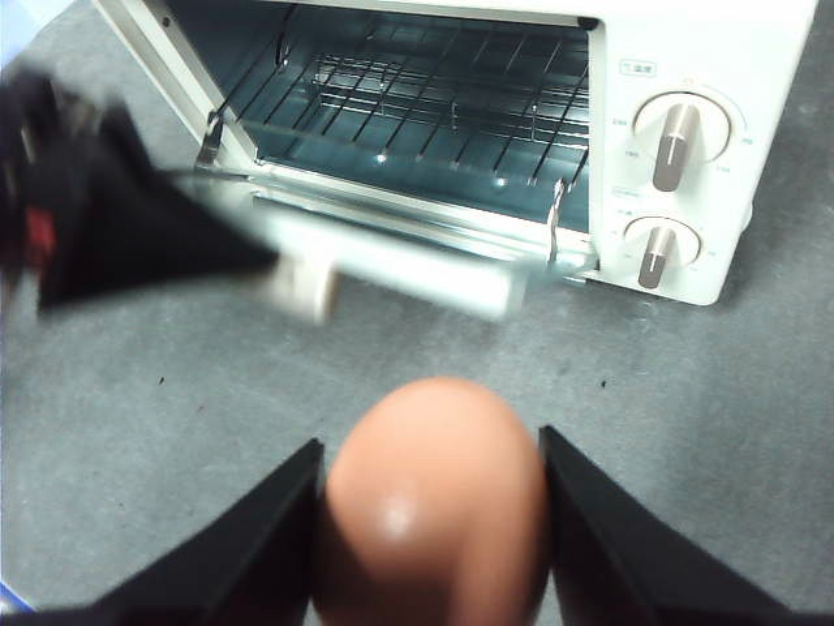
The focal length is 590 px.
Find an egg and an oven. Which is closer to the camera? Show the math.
Egg: pixel (433, 528), depth: about 9.1 cm
Oven: pixel (456, 153), depth: about 44.9 cm
Compare the depths: 9.1 < 44.9
Closer to the camera: egg
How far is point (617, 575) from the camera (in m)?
0.075
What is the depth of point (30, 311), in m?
0.483
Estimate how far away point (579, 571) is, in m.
0.089
